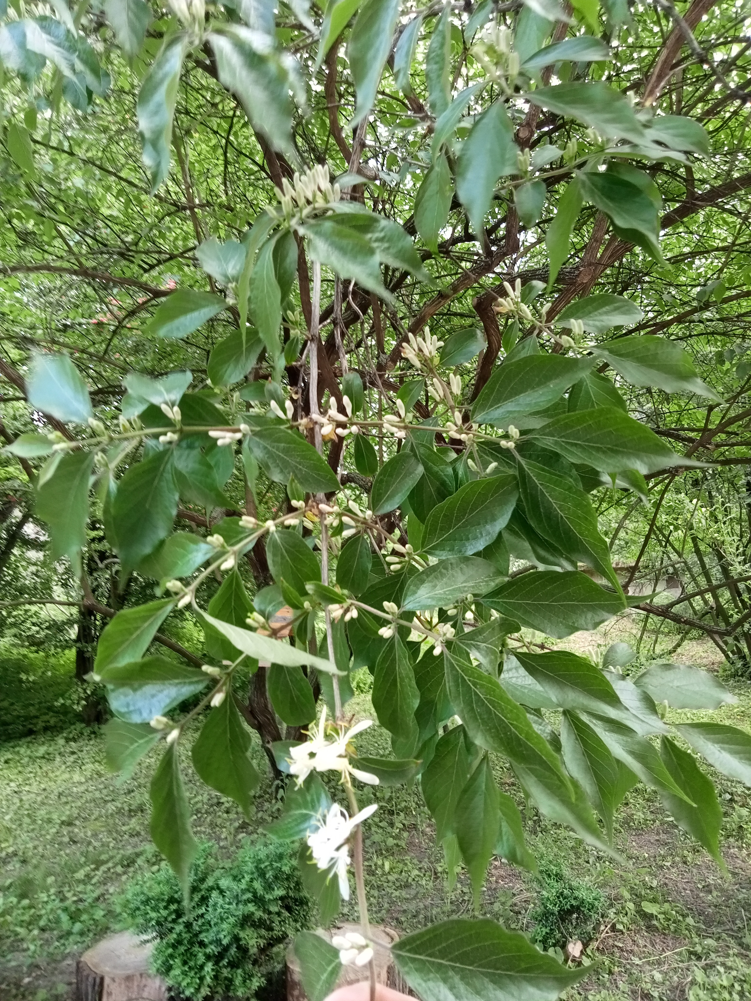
With the gripper opened to 0.01 m, will the green leaf near (608, 441) fit between the fingers? -> No.
The pair of white flowers near (327, 752) — real length in m? Tell me briefly. -> 0.035 m.
The pair of white flowers near (327, 752) is how far from the light green leaf near (160, 106) in m? Tell me briefly. -> Approximately 0.251 m.
How far into the scene is the green leaf near (608, 441), counting from the camera in m? Tell me briefly. -> It's roughly 0.347 m from the lens.
Determine the length of the light green leaf near (160, 106). [m] Tell me briefly. -> 0.059 m end to end.
How long does the green leaf near (608, 441) measure from end to end in m? Tell me briefly. -> I'd guess 0.079 m.
